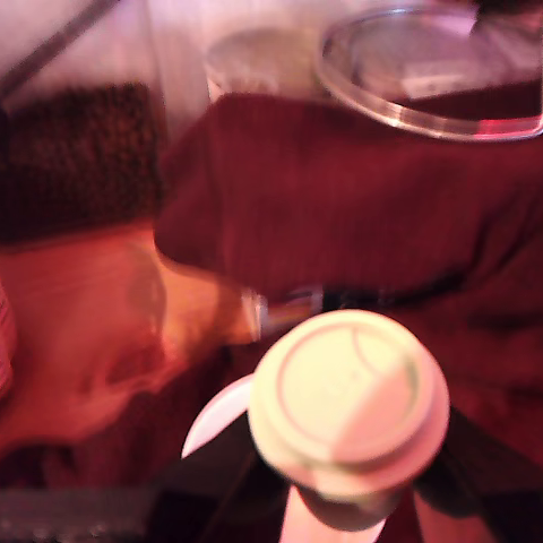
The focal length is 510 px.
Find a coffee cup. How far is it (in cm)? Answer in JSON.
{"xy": [351, 406], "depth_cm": 8.5}
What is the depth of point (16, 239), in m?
0.367
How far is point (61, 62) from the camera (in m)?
0.381
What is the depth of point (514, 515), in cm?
6.1
